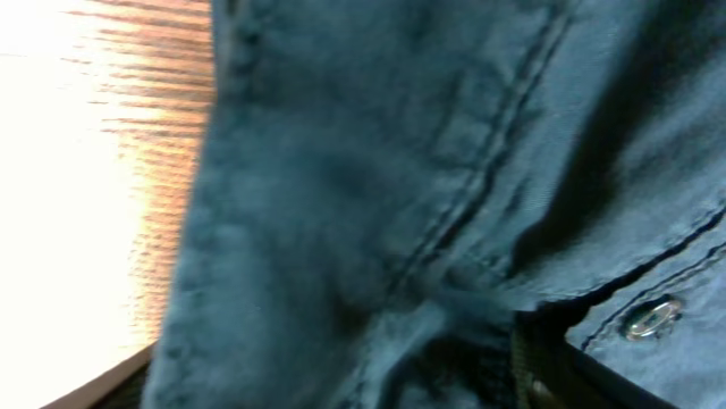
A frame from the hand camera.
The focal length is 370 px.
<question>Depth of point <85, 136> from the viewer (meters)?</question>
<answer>0.066</answer>
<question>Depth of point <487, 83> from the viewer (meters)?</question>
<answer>0.066</answer>
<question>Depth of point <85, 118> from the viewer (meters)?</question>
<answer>0.065</answer>
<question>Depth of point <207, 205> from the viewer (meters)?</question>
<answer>0.070</answer>
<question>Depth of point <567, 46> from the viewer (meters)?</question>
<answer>0.065</answer>
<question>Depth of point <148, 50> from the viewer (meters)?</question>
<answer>0.062</answer>
